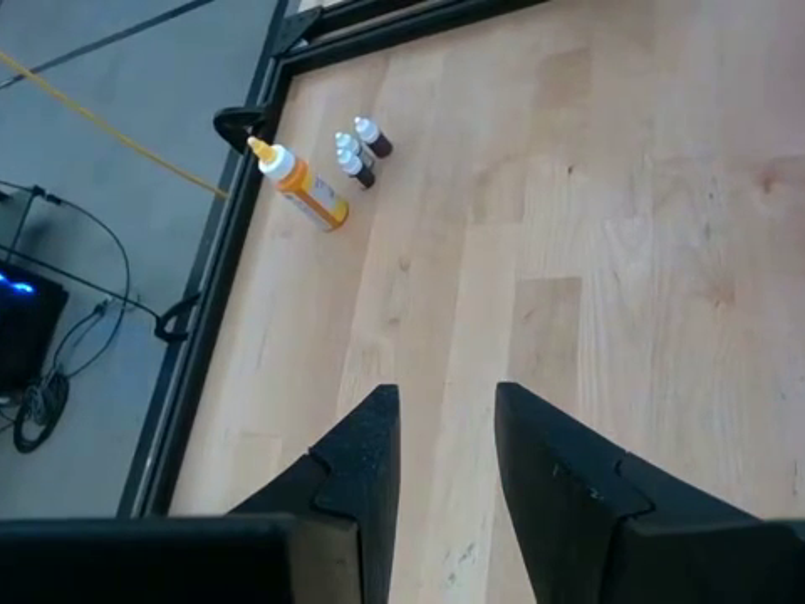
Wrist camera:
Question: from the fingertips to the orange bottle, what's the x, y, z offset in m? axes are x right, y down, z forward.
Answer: (-0.102, -0.135, 0.338)

